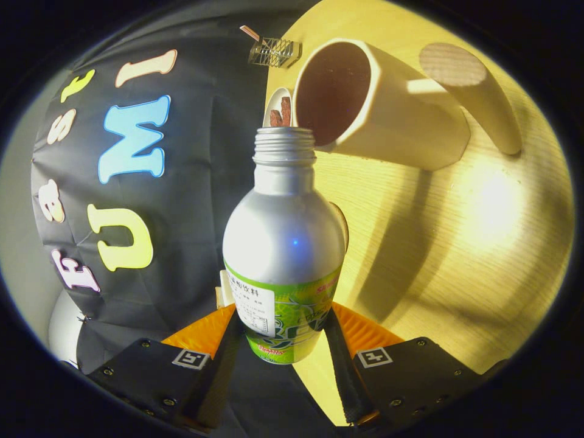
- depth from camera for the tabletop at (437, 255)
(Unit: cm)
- 13.8cm.
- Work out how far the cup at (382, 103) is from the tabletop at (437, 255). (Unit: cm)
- 15.0cm.
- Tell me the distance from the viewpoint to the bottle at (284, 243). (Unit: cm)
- 7.7cm.
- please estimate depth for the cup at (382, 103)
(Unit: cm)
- 5.6cm.
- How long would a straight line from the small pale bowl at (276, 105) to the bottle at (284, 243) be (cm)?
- 45.1cm.
